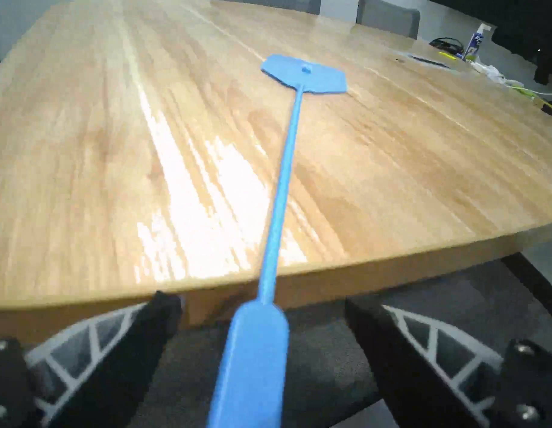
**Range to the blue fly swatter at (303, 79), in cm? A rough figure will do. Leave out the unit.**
33

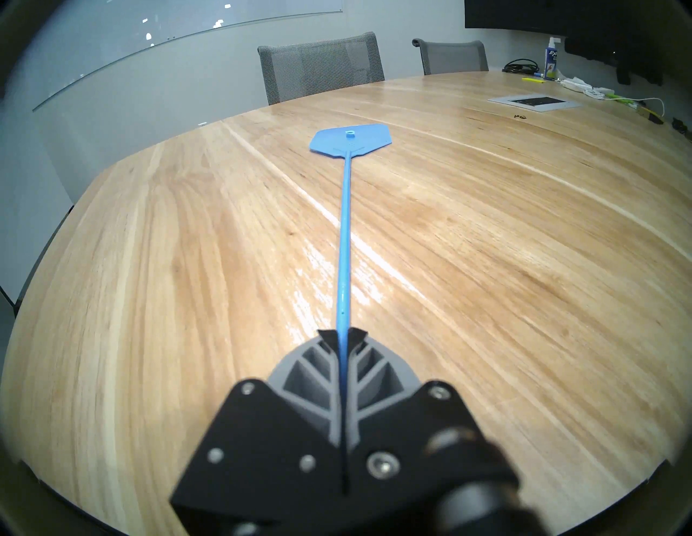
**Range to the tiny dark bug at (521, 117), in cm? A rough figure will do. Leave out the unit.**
37

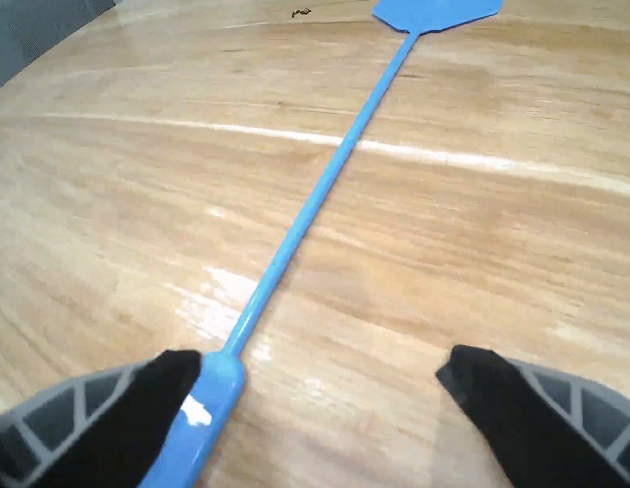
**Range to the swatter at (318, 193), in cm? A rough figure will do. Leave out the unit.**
18

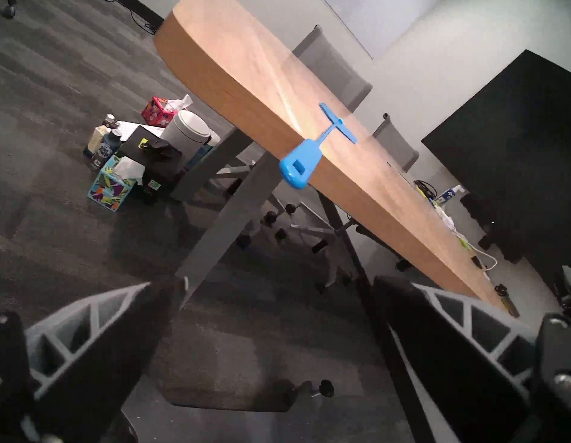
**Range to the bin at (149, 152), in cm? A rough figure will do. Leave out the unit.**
105

